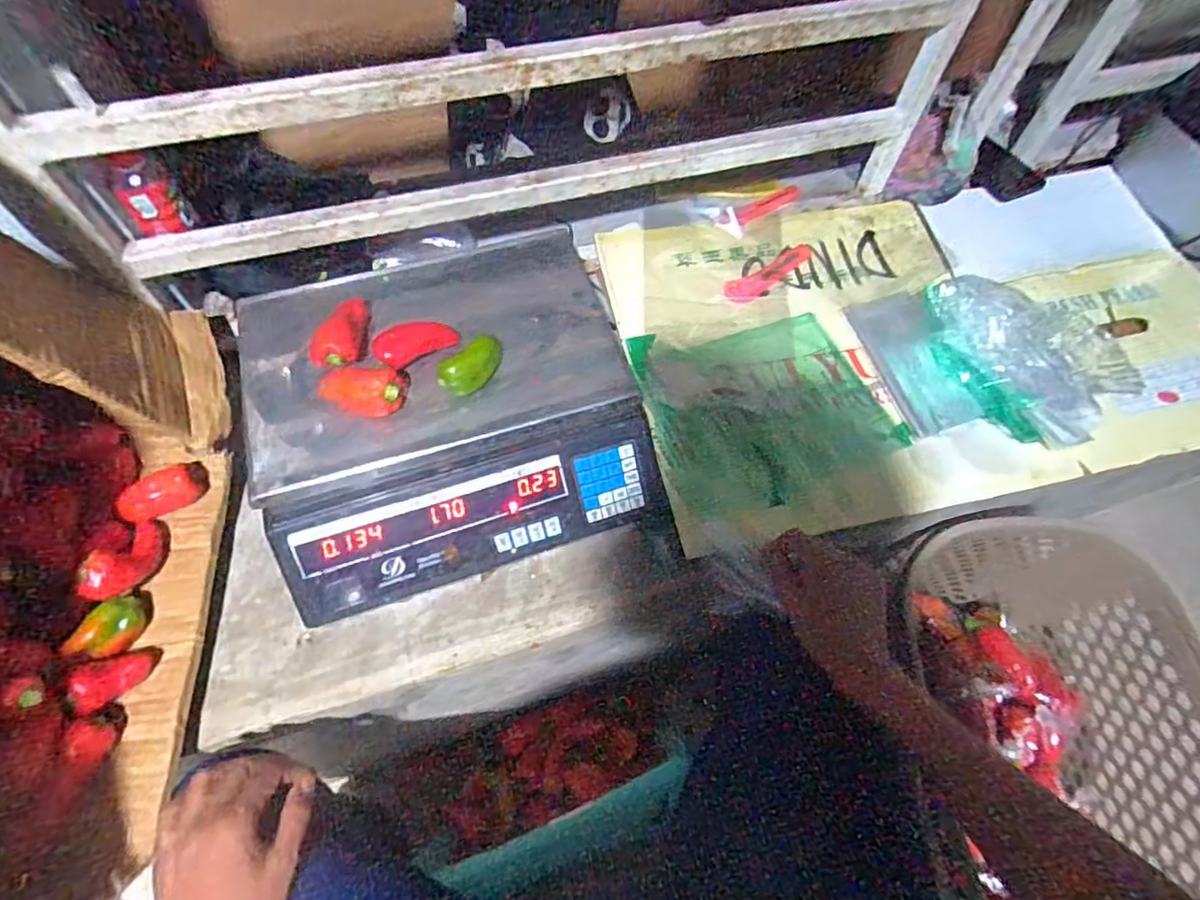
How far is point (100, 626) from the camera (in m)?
0.474
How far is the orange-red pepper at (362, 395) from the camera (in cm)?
50.9
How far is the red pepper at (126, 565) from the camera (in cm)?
50.8
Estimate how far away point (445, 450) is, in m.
0.506
